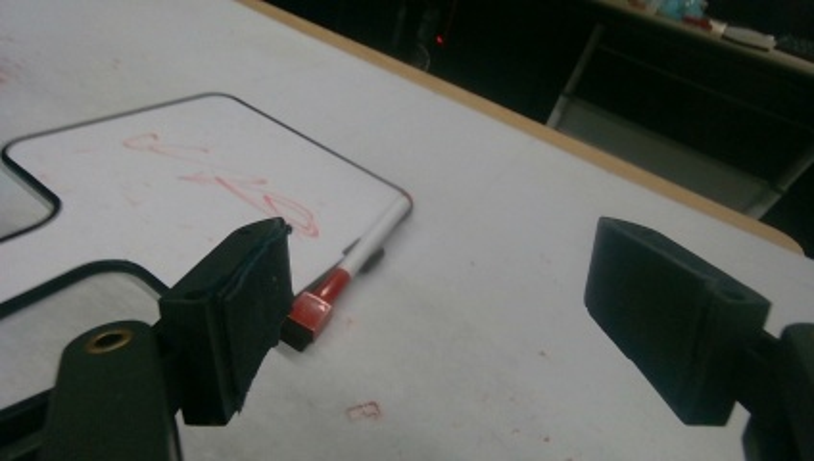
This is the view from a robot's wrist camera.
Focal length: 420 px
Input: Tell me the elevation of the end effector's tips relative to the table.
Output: 9.5 centimeters
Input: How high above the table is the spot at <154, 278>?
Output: 0.0 centimeters
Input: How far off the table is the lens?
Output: 16.8 centimeters
